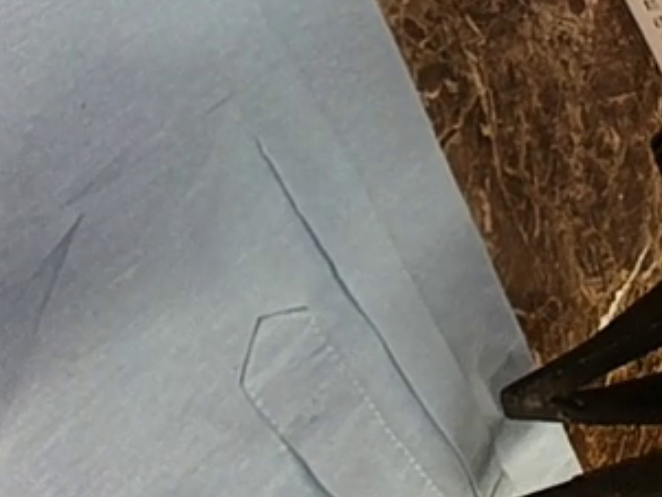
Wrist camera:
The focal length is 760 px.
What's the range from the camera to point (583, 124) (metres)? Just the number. 0.318
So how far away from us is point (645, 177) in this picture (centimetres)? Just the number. 35.2
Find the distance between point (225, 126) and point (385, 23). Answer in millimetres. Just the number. 75
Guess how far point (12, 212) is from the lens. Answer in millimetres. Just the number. 160
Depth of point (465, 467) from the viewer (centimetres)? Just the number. 24.3
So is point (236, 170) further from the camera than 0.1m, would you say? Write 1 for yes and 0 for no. 1
